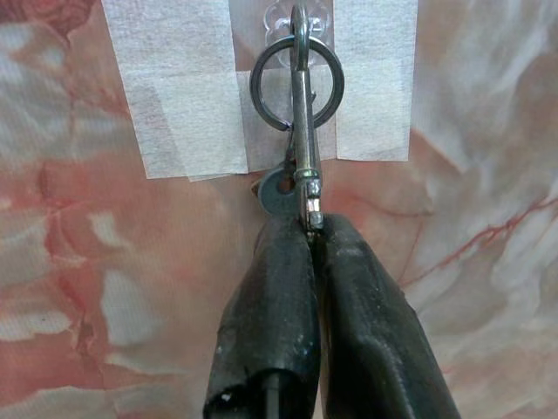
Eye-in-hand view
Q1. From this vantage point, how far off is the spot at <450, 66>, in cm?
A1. 13.7

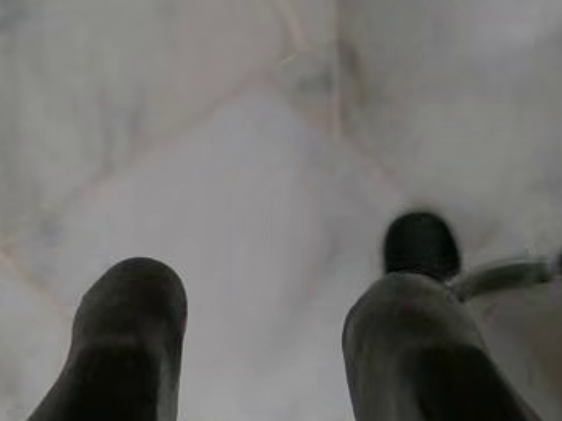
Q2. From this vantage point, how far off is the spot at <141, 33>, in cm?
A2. 62.7

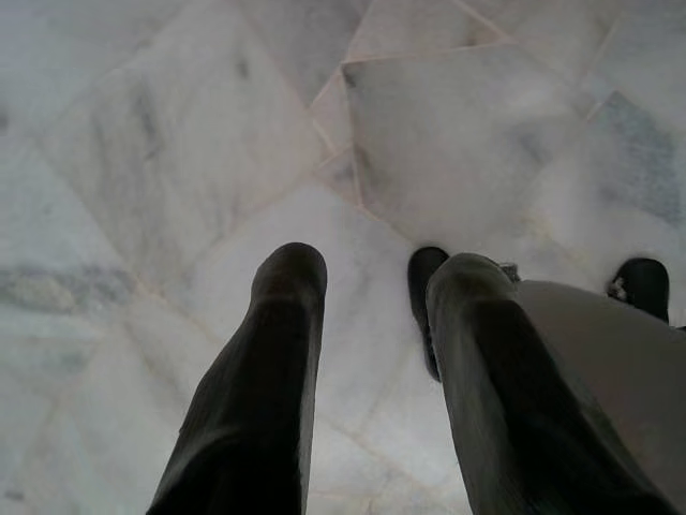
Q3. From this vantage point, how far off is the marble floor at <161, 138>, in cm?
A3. 66.8

